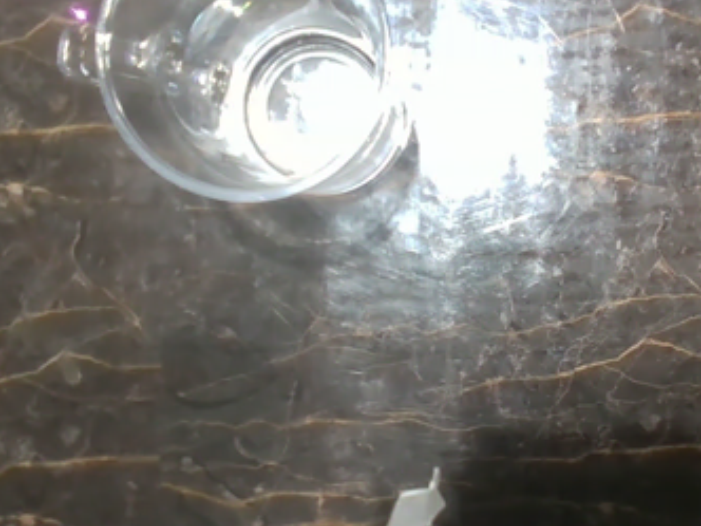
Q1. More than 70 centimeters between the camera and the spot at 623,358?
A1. No

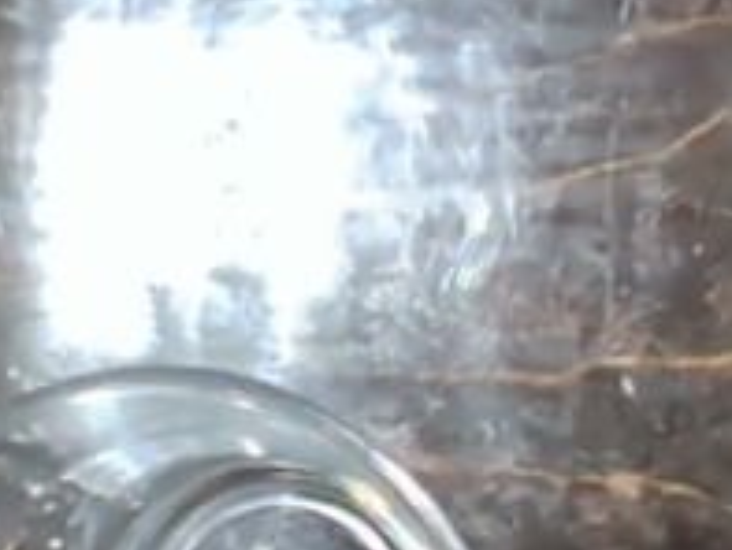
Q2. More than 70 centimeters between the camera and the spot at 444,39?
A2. No

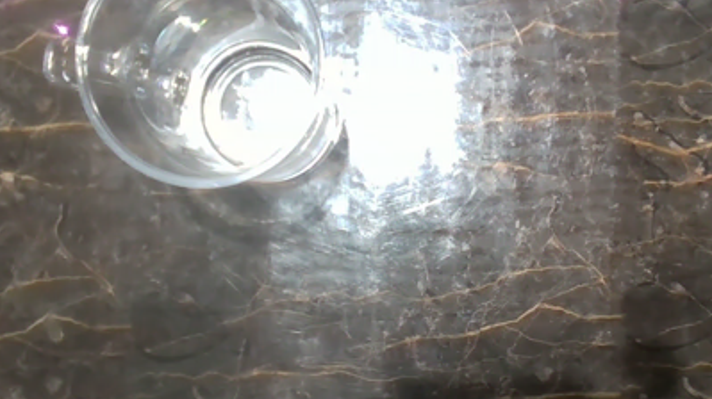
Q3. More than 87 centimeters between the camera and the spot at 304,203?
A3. No

